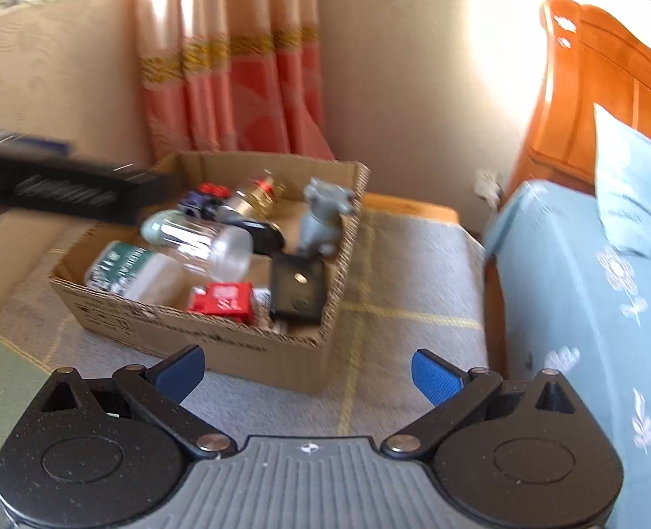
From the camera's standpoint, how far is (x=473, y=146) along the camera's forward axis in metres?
0.968

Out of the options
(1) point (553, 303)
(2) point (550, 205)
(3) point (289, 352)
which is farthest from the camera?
(2) point (550, 205)

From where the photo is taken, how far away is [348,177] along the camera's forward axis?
37.1 cm

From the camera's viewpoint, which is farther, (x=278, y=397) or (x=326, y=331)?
(x=278, y=397)

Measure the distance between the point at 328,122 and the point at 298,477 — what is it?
3.561ft

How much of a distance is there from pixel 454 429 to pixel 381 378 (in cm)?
20.1

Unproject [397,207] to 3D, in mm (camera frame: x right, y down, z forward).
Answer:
(97, -77, 424)

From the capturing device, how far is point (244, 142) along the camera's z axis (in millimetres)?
708

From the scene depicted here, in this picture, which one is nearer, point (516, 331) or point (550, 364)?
point (550, 364)

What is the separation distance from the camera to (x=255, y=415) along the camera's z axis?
224mm

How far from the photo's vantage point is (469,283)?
335 mm

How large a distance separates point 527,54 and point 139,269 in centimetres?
112.6

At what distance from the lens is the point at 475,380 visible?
8.1 centimetres

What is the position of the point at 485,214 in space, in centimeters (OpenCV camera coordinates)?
(61.6, -19.6, 112.4)

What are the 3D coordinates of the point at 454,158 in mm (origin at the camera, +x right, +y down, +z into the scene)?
(449, -367, 1017)

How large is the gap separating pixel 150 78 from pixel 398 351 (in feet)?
1.842

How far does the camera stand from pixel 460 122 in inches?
36.41

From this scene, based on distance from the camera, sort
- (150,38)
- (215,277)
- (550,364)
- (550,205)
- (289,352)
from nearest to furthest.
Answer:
(289,352) → (215,277) → (150,38) → (550,364) → (550,205)

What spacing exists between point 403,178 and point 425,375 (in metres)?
1.074

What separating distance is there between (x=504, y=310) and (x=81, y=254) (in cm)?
94.6

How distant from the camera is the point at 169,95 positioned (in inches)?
17.72

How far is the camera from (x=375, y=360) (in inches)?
10.43

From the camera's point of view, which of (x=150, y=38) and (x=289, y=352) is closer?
(x=289, y=352)
